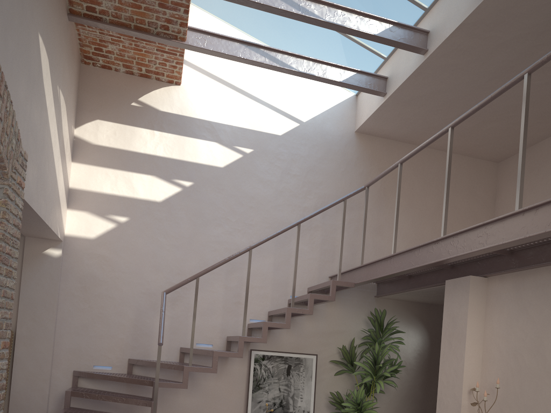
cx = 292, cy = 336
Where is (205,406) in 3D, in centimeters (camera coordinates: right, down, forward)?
(-109, 87, 611)

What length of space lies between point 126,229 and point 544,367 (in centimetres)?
472

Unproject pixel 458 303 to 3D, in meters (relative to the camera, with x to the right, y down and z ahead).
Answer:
(1.58, -0.32, 4.65)

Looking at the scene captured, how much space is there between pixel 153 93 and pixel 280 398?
161 inches

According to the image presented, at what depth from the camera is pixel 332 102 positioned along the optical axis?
6604 mm

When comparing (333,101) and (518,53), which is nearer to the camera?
(518,53)

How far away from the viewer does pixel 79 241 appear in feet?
18.8

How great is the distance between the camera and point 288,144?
253 inches

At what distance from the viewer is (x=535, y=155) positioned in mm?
6617

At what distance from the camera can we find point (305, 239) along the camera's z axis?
6.49m

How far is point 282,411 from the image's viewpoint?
6.22m

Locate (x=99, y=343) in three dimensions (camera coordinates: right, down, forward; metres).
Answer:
(-2.28, 0.08, 5.78)

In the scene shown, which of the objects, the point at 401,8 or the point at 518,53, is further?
the point at 401,8

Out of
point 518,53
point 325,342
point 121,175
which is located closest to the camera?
point 518,53

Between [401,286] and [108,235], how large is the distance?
3.61 m

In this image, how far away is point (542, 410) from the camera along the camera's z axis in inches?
149

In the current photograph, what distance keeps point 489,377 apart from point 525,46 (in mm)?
3163

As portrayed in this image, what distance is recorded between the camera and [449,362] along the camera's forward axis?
4.71 meters

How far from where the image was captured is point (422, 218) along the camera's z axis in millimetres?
6975

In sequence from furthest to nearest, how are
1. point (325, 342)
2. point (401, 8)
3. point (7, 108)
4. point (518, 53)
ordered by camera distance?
point (325, 342) → point (401, 8) → point (518, 53) → point (7, 108)

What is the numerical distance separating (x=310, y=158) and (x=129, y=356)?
348 cm

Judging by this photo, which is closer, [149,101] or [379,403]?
[149,101]

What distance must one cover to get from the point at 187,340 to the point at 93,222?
1772 mm
